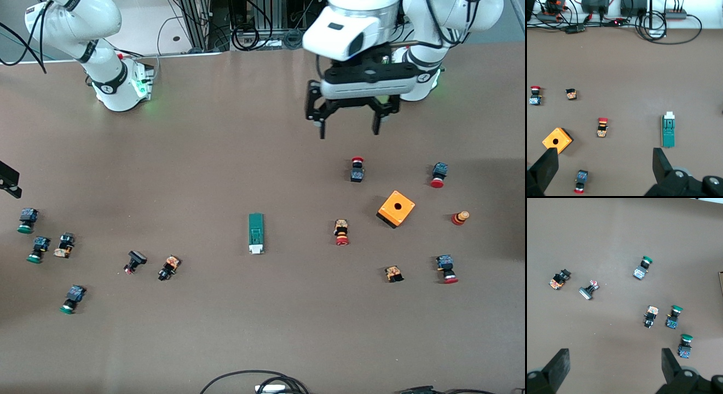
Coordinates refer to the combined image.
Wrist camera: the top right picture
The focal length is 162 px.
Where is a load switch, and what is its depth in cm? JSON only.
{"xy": [669, 130], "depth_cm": 62.0}
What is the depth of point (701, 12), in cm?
76.0
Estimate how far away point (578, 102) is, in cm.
68.9
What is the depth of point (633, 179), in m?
0.621
